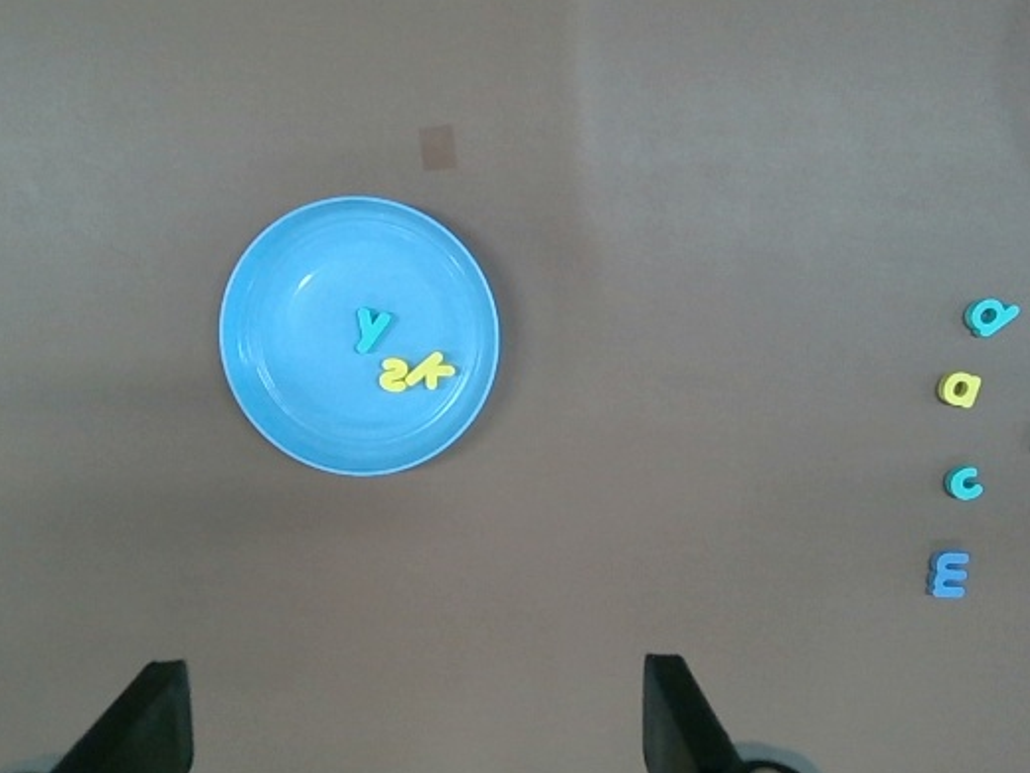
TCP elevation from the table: 40.8 cm
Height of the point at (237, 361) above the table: 2.1 cm
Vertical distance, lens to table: 56.0 cm
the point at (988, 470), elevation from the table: 0.0 cm
